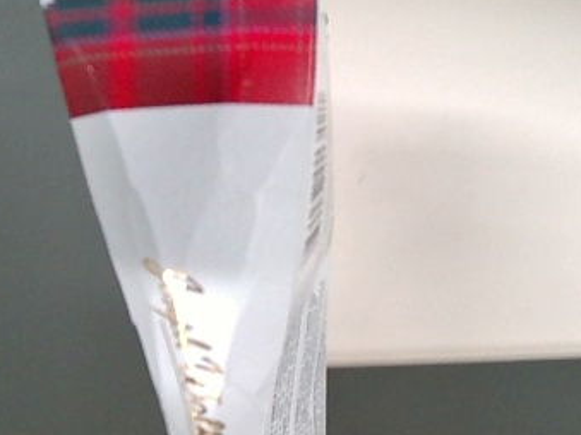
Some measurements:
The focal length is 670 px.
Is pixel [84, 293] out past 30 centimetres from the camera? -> yes
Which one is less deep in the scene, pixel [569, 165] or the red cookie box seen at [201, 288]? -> Pretty sure it's the red cookie box seen at [201, 288].
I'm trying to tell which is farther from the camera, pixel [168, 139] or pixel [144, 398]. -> Pixel [144, 398].
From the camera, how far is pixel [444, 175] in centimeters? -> Looks like 46.5 centimetres.
